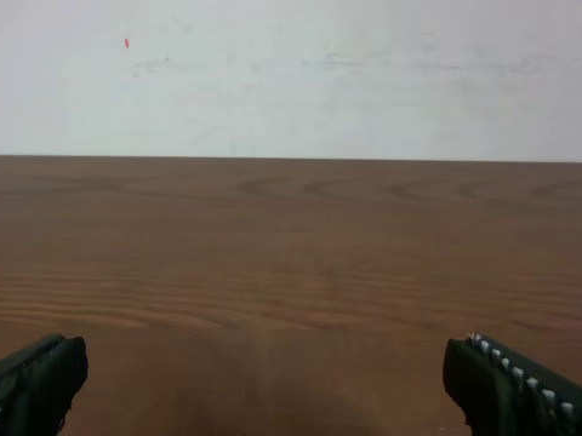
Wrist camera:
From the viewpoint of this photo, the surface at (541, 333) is 32.9 centimetres away.
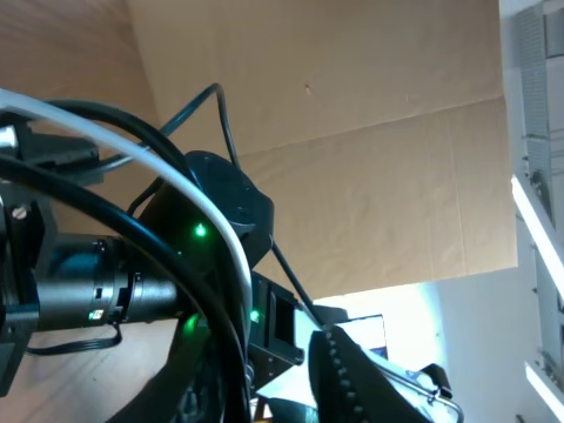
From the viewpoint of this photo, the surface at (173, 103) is 90.2 centimetres away.
